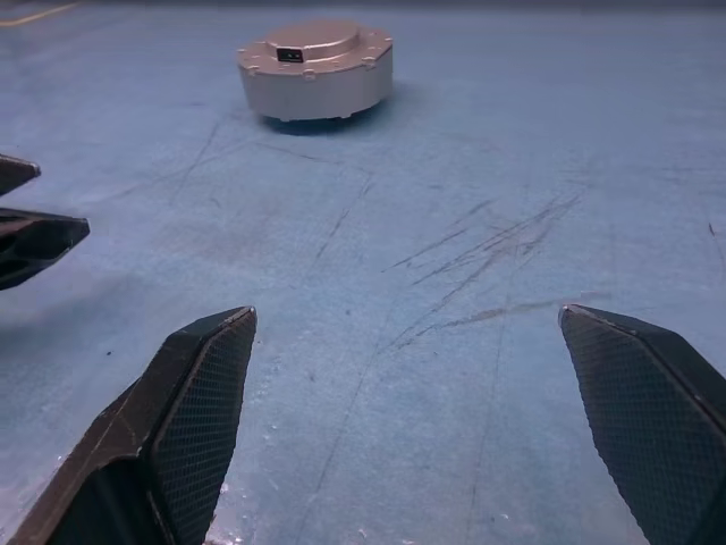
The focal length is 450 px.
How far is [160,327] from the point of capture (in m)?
0.162

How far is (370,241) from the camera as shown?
0.193 m

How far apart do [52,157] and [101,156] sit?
0.032 meters

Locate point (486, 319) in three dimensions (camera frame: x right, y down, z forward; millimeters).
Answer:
(44, 16, 157)

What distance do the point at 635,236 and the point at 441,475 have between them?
0.131 meters

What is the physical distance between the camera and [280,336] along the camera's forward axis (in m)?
0.157

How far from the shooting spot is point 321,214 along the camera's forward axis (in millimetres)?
210

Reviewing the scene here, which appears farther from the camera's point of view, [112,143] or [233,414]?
[112,143]

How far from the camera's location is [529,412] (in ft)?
0.427

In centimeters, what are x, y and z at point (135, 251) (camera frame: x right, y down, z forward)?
(-9.8, -1.0, 19.5)

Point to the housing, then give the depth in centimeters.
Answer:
[314,85], 25.3 centimeters

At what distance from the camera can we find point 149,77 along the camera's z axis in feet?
1.213

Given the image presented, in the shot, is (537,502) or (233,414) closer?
(233,414)

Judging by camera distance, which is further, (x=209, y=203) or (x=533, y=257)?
(x=209, y=203)

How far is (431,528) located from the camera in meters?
0.110

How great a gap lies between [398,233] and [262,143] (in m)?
0.118

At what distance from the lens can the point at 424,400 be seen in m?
0.136

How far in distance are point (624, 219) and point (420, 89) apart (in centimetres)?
17.3
